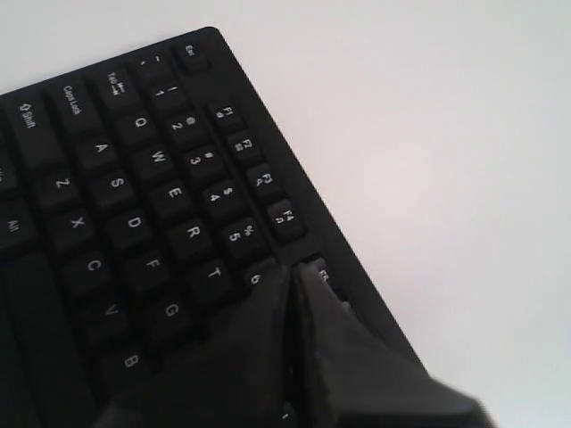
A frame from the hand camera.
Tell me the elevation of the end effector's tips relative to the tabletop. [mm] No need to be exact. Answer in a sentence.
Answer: The tips are 70 mm up.
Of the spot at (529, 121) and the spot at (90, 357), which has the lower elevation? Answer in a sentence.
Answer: It's the spot at (529, 121).
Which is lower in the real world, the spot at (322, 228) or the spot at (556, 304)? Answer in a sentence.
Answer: The spot at (556, 304) is lower.
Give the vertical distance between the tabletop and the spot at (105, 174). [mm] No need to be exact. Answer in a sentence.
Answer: Its height is 20 mm.
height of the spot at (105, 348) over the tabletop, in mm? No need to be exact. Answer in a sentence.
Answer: Its height is 20 mm.
